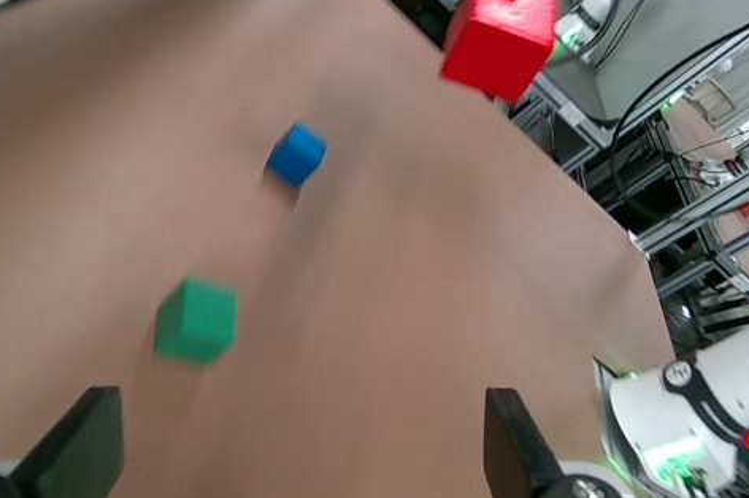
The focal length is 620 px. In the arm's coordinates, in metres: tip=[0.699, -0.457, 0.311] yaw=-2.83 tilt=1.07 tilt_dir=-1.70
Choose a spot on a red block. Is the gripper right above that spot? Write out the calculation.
Red block: pixel (500, 35)
Going straight down, the gripper lands: below the image
Gap right in the image ≈ 0.081 m
Gap up in the image ≈ 0.205 m
Image right, in the arm's axes = (cos(yaw), sin(yaw)) = (cos(-2.83), sin(-2.83)) = (-0.952, -0.307)
Image up, in the arm's axes = (-sin(yaw), cos(yaw)) = (0.307, -0.952)
Move = gap right × image right + gap up × image up = 0.081 × (-0.952, -0.307) + 0.205 × (0.307, -0.952) = (-0.014, -0.220) m
Target = tip + move = (0.699, -0.457) + (-0.014, -0.220) = (0.685, -0.677) m
Length of the move = √((-0.014)² + (-0.220)²) = 0.220 m
Lined up (within 0.02 m)? 0.220 ≥ 0.02, so no
